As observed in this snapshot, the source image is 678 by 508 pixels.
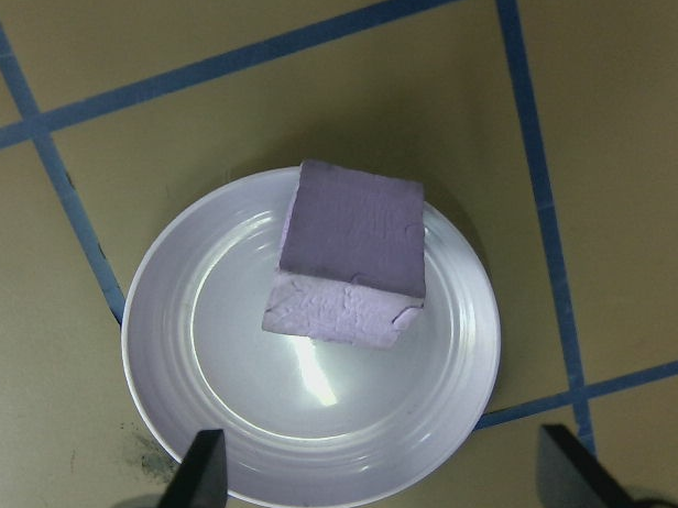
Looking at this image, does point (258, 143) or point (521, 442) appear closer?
point (258, 143)

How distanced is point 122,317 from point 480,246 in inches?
7.98

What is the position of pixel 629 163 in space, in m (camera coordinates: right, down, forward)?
(0.154, -0.048, 0.268)

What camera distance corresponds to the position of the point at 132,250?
0.27m

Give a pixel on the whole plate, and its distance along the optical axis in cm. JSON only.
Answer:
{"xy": [181, 430], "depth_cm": 28.5}

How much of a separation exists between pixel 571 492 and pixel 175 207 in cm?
21.9

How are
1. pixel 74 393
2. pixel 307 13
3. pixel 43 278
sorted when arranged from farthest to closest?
1. pixel 74 393
2. pixel 43 278
3. pixel 307 13

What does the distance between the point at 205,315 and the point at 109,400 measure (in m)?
0.08

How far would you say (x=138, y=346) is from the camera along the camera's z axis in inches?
10.51

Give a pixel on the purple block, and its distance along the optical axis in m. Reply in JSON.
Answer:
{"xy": [351, 254], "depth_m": 0.200}

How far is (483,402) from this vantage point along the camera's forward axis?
0.28 metres

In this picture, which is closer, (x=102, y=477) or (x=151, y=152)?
(x=151, y=152)

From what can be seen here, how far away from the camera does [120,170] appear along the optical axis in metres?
0.26

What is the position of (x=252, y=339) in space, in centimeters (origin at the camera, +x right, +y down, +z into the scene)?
(-4.9, 4.8, 28.8)

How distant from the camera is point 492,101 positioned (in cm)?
25.7

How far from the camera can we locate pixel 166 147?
10.18 inches

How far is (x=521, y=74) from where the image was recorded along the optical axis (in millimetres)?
254

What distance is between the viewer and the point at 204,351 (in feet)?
0.94

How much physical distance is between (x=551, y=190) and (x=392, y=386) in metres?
0.14
